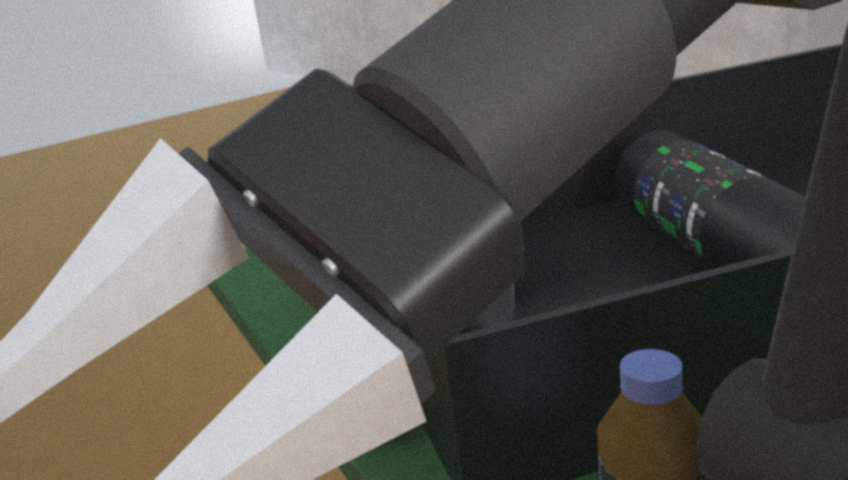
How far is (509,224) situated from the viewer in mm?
237

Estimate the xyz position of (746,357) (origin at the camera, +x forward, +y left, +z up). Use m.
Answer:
(0.605, -0.207, -0.076)

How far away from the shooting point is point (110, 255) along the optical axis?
24.9cm

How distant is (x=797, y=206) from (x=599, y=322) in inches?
9.83

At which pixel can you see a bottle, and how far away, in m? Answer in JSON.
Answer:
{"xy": [650, 423], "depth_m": 0.464}

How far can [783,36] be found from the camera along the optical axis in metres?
3.185

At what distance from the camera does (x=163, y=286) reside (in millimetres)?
263

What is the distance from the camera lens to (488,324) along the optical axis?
2.244ft

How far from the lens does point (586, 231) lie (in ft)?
3.072

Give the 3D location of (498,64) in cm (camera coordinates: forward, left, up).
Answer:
(24.8, -2.0, 4.6)

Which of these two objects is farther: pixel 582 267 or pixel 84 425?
pixel 84 425

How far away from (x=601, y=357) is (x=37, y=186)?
394.9cm

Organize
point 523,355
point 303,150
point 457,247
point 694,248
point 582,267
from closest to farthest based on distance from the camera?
point 457,247 → point 303,150 → point 523,355 → point 694,248 → point 582,267

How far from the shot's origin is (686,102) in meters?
0.979

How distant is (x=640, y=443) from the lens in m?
0.465

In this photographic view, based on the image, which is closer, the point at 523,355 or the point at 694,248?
the point at 523,355

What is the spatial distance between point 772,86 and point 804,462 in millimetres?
687

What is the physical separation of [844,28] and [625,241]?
2209 millimetres
